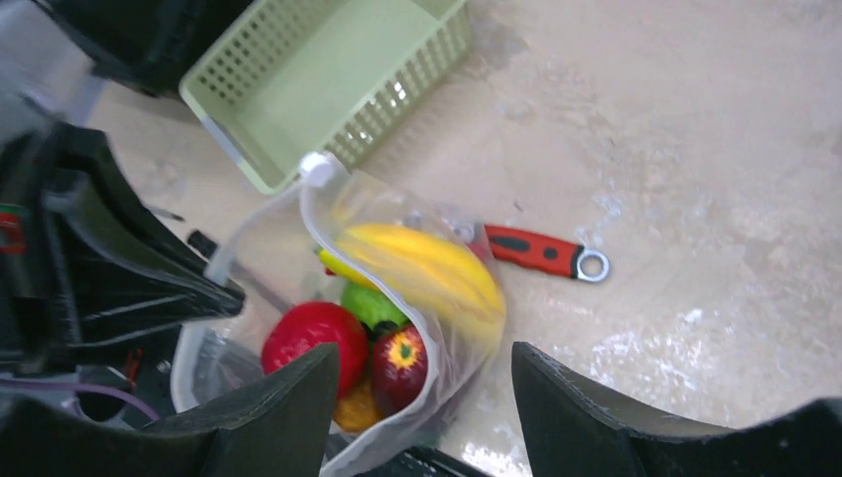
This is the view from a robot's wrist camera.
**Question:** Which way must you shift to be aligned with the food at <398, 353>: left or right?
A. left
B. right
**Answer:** A

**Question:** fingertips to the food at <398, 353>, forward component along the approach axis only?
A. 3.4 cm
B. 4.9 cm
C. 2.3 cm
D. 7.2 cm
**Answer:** D

